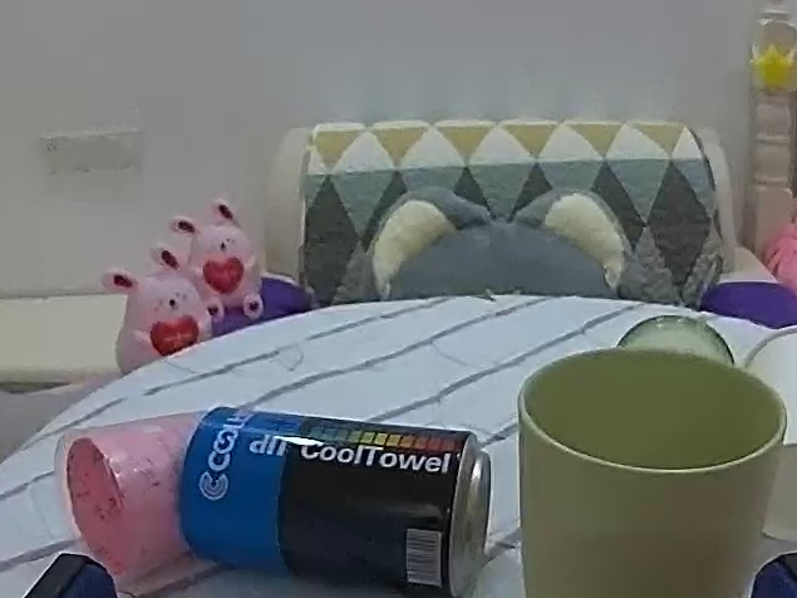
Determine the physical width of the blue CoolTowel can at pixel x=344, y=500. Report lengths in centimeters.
approx. 5.8 centimeters
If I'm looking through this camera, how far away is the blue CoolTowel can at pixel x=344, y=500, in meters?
approx. 0.266 meters
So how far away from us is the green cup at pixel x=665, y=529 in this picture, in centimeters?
approx. 18.4 centimeters
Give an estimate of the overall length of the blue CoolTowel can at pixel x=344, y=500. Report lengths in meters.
approx. 0.114 meters
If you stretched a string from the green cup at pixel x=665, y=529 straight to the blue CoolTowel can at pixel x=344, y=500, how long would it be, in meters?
approx. 0.121 meters
